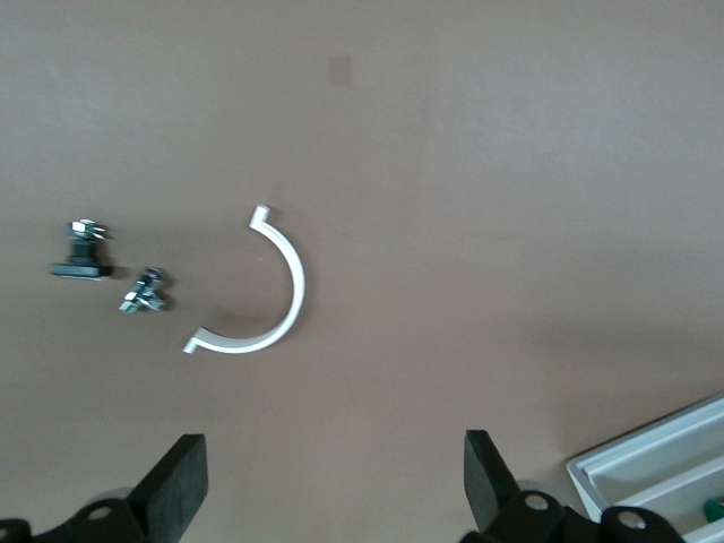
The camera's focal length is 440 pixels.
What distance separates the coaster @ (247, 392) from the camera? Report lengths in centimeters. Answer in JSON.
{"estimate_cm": null}
Point to a small bolt, then give the depth in centimeters. Answer in JSON.
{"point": [143, 290], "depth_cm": 49.3}
Find a black fitting. Give the pixel, then the depth in centimeters. Answer in JSON.
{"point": [80, 252], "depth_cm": 47.5}
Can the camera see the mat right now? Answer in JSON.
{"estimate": false}
